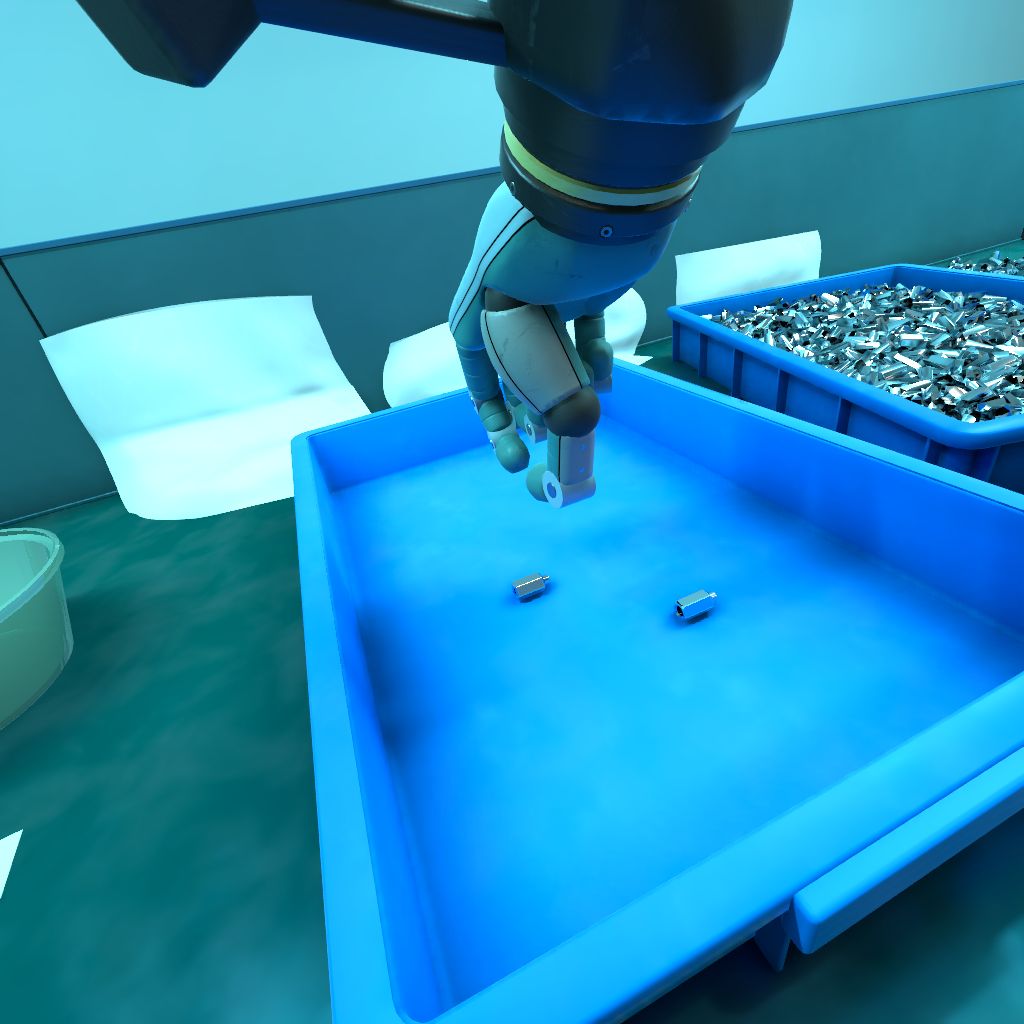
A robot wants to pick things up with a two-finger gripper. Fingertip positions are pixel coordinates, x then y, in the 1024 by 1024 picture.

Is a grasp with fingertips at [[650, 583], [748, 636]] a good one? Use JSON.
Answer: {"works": true}

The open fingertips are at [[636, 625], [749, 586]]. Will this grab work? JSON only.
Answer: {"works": true}

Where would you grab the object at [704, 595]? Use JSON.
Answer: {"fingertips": [[678, 591], [717, 629]]}

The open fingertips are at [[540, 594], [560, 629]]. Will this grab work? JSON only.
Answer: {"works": false, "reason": "finger_hits_object"}

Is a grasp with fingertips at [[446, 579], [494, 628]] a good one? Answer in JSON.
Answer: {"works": false, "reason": "misses"}

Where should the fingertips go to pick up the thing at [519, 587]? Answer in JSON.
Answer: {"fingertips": [[504, 568], [564, 615]]}

